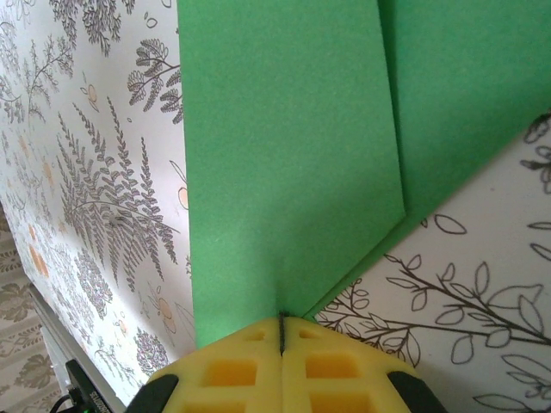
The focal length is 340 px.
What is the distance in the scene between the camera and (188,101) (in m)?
0.090

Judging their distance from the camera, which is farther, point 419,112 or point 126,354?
point 126,354

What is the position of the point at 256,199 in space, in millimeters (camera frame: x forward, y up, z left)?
(83, 2, 5)

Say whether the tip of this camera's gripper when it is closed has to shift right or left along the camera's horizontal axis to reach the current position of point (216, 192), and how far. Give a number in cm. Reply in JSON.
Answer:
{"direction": "left", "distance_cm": 1.8}

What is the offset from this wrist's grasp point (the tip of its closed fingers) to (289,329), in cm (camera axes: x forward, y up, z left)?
(-1.3, 0.6, -0.2)

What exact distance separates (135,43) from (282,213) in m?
0.078

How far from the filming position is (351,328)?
0.078 metres

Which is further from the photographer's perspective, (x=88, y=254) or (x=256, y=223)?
(x=88, y=254)

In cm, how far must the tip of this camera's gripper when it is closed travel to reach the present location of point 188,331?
6.7

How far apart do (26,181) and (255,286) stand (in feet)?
1.014

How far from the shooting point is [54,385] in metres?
0.612

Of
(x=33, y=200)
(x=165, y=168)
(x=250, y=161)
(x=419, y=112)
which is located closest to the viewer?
(x=419, y=112)

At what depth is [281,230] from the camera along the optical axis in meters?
0.081

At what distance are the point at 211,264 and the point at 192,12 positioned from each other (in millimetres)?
68

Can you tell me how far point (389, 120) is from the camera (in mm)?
58

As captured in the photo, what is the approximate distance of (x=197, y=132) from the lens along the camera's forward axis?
0.090 metres

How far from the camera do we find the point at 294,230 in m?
0.078

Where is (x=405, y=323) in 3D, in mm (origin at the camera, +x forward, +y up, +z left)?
(67, -24, -26)

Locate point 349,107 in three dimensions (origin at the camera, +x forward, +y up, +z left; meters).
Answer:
(0.062, 0.018, -0.013)

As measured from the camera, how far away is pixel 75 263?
256 millimetres

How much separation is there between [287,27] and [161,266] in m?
0.111

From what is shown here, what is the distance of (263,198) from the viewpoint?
0.081 m

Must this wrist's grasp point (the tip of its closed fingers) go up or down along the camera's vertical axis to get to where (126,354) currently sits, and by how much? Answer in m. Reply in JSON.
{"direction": "down", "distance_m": 0.065}

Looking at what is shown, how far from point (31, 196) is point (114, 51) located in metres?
0.256

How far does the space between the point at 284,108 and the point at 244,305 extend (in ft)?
0.185

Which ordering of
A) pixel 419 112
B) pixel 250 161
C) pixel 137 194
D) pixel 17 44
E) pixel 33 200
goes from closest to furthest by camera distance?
pixel 419 112
pixel 250 161
pixel 137 194
pixel 17 44
pixel 33 200

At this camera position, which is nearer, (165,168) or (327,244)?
(327,244)
